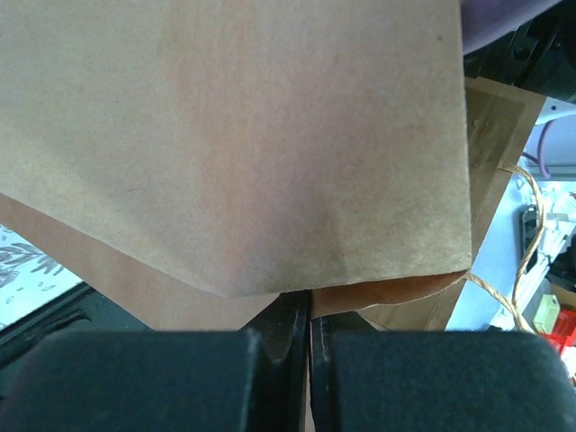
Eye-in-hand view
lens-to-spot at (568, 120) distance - 706 millimeters
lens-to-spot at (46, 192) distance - 137 millimeters
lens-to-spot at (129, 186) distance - 121 millimeters
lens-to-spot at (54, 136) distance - 131 millimeters
